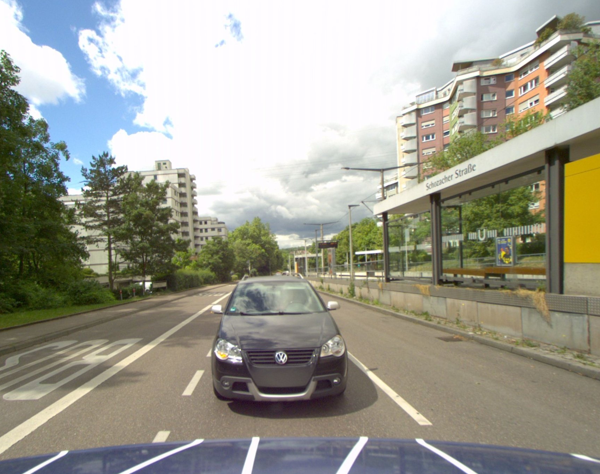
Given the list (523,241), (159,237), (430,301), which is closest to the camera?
(523,241)

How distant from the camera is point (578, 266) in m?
5.48

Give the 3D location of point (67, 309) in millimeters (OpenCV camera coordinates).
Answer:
(-11608, 3532, 14142)

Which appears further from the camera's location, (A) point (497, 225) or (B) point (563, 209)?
(A) point (497, 225)

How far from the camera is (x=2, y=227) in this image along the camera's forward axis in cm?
1271

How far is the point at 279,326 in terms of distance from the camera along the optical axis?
401 cm

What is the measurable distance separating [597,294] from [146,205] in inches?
987

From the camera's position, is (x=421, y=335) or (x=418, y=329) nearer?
(x=421, y=335)

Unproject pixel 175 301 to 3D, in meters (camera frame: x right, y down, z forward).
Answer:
(-8.09, 4.12, 19.23)

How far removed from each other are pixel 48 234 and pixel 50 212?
16.8ft

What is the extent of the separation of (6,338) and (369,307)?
12.2m

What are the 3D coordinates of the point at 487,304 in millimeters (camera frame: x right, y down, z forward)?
(3867, 1461, 7249)

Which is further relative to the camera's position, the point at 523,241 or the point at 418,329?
the point at 418,329

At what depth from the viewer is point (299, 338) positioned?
3653 millimetres

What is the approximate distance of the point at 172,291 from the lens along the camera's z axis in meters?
26.4

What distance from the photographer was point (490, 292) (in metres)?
8.40

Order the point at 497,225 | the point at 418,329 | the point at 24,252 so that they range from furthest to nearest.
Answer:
the point at 497,225
the point at 24,252
the point at 418,329

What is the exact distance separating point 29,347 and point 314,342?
737 cm

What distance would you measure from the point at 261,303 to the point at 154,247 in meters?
21.8

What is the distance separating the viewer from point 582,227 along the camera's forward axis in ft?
17.9

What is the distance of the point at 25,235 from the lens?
13.7 meters

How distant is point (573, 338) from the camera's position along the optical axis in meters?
5.45

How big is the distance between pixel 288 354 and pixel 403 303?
28.7 feet
